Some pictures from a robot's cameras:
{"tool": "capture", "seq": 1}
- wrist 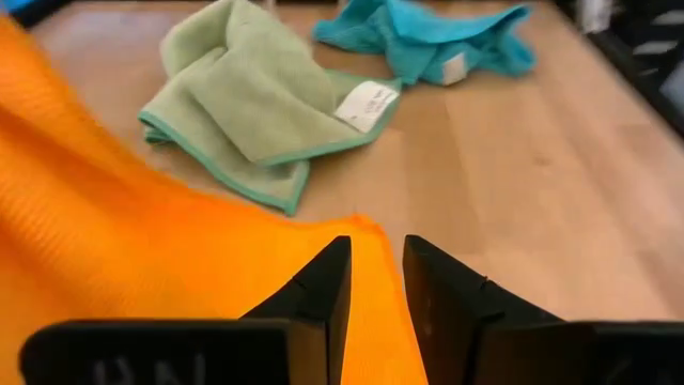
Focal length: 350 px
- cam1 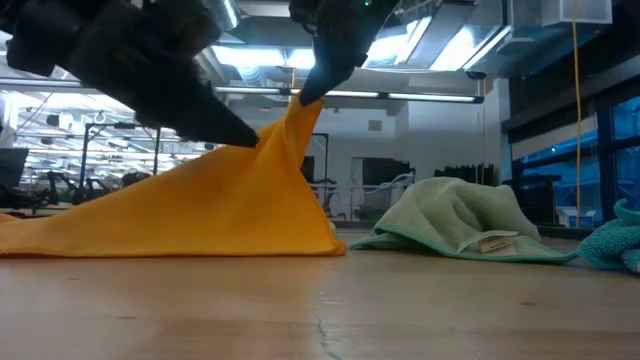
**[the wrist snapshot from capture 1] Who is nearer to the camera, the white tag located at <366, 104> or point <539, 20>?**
white tag located at <366, 104>

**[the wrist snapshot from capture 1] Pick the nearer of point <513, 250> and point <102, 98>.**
point <513, 250>

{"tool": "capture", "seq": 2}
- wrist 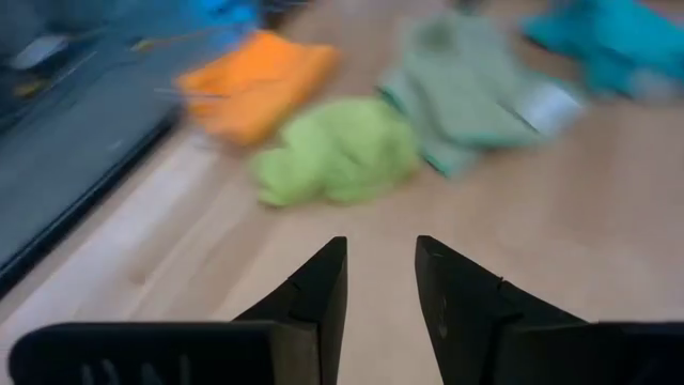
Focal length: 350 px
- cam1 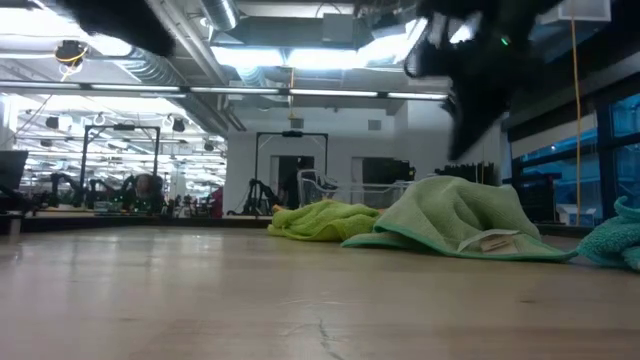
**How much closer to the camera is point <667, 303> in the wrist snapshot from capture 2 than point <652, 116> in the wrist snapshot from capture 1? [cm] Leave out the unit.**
5.1

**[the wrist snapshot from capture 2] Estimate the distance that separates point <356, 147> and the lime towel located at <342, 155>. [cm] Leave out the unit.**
1.7

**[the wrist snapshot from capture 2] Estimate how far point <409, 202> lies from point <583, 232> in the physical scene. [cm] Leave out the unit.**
15.6

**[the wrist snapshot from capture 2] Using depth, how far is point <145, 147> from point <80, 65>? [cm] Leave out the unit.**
241.7

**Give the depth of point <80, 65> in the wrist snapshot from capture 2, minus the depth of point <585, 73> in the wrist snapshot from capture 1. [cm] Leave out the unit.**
186.9

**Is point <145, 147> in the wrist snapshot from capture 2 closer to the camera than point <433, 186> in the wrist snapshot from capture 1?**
No.

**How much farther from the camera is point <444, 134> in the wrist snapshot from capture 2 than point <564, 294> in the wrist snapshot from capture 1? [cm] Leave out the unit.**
17.9

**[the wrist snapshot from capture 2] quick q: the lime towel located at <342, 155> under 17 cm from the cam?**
No.

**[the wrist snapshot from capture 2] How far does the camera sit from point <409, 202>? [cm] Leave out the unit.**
35.7

